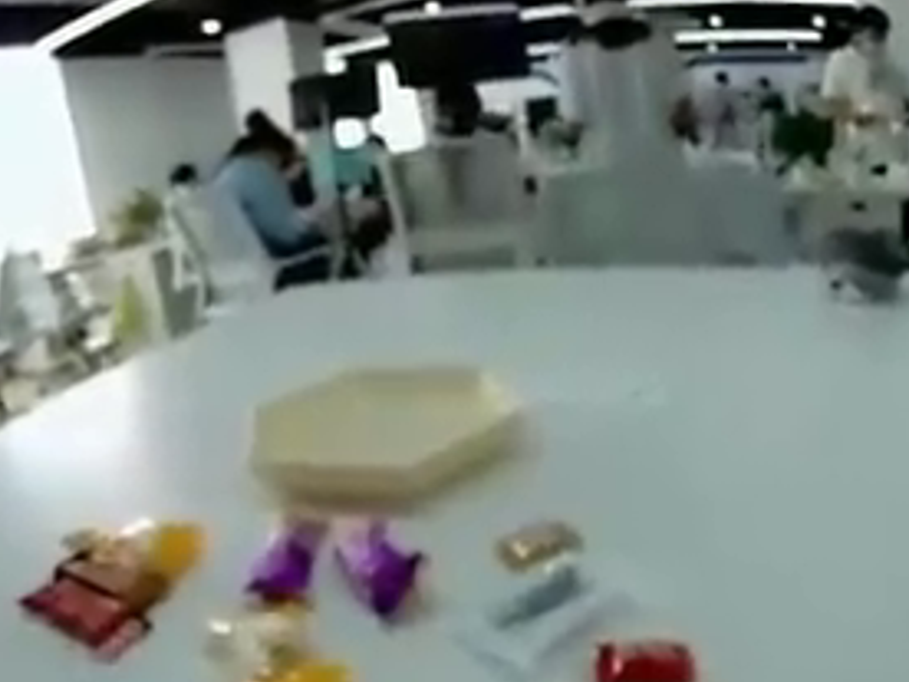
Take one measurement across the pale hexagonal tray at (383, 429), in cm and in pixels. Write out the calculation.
True span ≈ 19.9 cm
Edge pixels: (255, 438), (515, 438)
Apparent span = 515 - 255 = 260 px
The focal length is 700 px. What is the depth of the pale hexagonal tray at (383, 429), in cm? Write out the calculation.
Depth = focal length · true span / apparent span = 700 · 19.9 / 260 = 53.6 cm
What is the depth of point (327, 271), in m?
2.61
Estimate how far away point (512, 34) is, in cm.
262.7
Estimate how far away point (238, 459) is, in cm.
56.5
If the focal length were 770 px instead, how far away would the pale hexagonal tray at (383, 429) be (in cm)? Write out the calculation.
Depth = focal length · true span / apparent span = 770 · 19.9 / 260 = 58.9 cm
